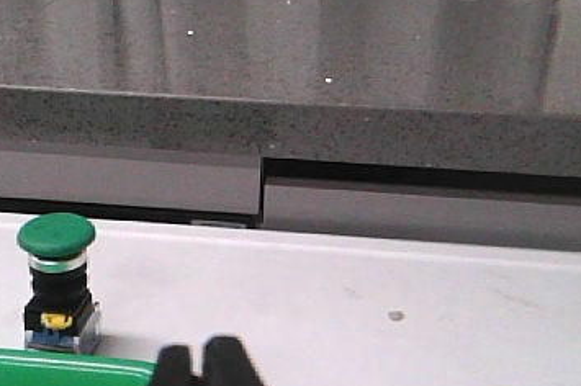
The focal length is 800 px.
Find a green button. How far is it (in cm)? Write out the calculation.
Location: (58, 234)
Endpoints: (18, 235), (94, 235)
Size in pixels = 94 − 18 = 76 px
True size ≈ 3.6 cm
Depth = focal length × true size / size in pixels = 800 × 3.6 / 76 = 37.9 cm
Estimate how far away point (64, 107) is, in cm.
53.3
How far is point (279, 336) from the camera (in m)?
0.449
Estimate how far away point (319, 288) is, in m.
0.492
